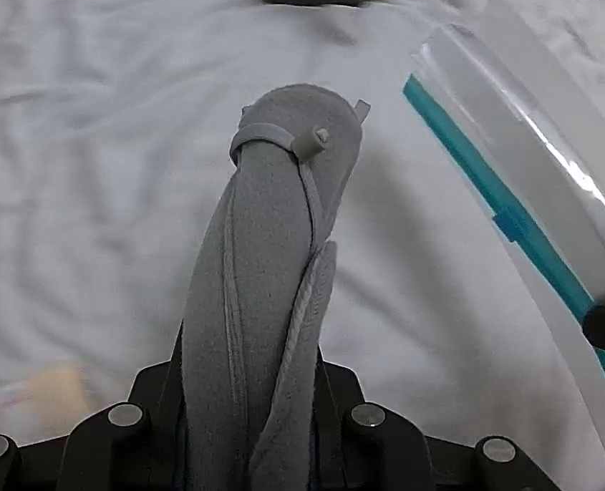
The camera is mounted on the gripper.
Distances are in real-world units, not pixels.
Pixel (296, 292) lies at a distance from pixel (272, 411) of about 1.0 inches.
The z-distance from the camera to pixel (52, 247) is 8.1 inches.
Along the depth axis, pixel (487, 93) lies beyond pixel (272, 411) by 3.1 inches.
